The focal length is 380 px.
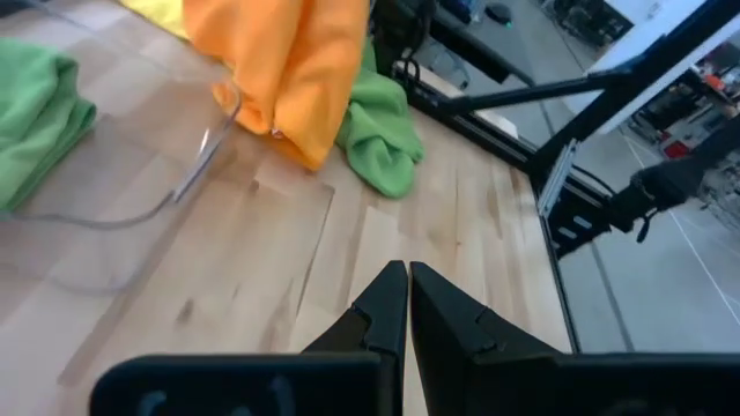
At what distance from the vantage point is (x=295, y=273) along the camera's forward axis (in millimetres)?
348

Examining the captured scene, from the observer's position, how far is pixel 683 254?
3.26 metres

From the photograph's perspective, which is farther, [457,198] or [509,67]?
[509,67]

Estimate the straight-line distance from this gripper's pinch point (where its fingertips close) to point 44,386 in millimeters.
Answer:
246

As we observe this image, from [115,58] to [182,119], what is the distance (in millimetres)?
99

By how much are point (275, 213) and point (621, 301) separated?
2587 mm

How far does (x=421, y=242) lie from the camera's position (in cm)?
46.2

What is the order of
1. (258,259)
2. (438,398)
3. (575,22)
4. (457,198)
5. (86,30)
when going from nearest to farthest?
(438,398)
(258,259)
(86,30)
(457,198)
(575,22)

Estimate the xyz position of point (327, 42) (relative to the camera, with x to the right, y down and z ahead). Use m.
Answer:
(-0.046, -0.171, 0.377)

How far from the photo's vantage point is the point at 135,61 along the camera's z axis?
40.0 centimetres

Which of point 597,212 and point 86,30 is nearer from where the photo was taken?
point 86,30

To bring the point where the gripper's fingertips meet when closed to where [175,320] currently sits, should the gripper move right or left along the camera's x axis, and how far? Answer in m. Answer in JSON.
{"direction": "left", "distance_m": 0.156}

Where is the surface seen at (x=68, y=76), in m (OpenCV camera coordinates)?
(-0.245, -0.109, 0.298)

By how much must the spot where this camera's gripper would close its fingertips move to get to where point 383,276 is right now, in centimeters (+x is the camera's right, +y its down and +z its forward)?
(-0.8, -0.3, -1.7)

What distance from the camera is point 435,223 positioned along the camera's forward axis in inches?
19.64

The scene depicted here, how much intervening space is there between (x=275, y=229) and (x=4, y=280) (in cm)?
19.2

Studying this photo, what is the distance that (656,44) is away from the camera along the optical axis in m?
0.54

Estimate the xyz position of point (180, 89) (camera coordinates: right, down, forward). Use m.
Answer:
(-0.211, -0.134, 0.408)

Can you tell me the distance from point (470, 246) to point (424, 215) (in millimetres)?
76

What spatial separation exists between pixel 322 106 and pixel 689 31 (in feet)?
1.73

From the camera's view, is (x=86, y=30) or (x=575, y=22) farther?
(x=575, y=22)

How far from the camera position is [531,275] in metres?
0.54

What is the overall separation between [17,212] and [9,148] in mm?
45

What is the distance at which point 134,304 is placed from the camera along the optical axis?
0.874 feet

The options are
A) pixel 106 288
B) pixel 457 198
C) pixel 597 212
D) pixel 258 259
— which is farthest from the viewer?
pixel 597 212

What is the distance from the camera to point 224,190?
1.190ft

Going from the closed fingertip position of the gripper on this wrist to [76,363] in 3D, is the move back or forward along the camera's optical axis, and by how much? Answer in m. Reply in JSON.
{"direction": "forward", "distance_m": 0.122}
